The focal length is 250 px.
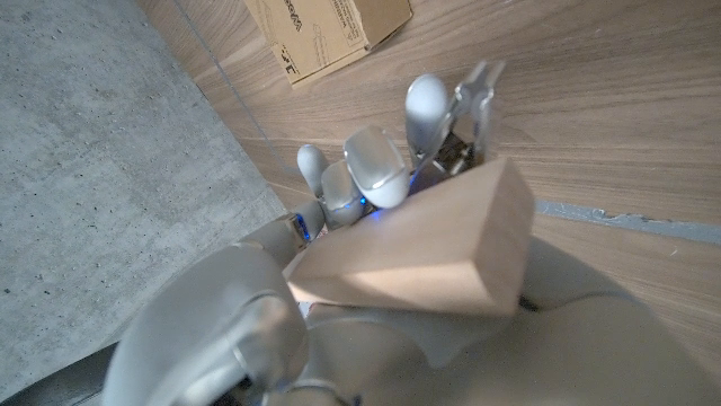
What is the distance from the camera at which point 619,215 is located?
23.9 cm

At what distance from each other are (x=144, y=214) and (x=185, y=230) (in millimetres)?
107

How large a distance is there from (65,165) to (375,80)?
0.742m

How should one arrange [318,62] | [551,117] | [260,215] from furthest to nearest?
[260,215]
[318,62]
[551,117]

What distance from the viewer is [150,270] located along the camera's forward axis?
0.721 meters

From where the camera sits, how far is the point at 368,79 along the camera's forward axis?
1.046ft

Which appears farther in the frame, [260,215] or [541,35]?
[260,215]

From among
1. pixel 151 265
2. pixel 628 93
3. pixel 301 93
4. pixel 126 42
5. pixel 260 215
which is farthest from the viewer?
pixel 260 215

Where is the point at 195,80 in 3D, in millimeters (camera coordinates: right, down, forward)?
(-450, -333, 707)

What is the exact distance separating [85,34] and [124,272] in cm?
53.2

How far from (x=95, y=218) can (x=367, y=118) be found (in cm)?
72.8

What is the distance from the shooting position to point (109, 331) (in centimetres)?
68.1

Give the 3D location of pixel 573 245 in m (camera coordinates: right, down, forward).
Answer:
(0.254, 0.039, 0.291)

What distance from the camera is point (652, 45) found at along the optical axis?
16.0cm

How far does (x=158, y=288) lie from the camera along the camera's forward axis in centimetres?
74.1

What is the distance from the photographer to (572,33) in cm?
17.8

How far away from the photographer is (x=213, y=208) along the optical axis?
81.0 centimetres

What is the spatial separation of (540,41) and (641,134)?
0.101m

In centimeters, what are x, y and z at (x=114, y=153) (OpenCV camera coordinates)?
(-60.4, -12.7, 62.9)

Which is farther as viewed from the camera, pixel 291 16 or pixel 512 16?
pixel 291 16

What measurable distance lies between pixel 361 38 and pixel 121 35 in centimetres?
73.6

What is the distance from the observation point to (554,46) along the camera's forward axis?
18.9cm

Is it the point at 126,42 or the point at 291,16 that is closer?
the point at 291,16
